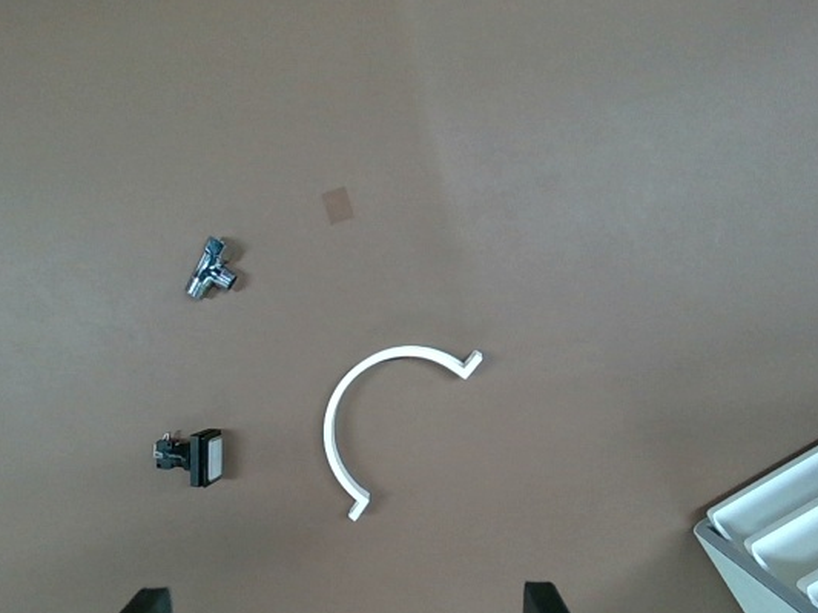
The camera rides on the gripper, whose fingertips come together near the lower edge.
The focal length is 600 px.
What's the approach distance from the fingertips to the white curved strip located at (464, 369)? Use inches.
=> 15.3
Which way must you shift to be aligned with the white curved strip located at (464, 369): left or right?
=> right
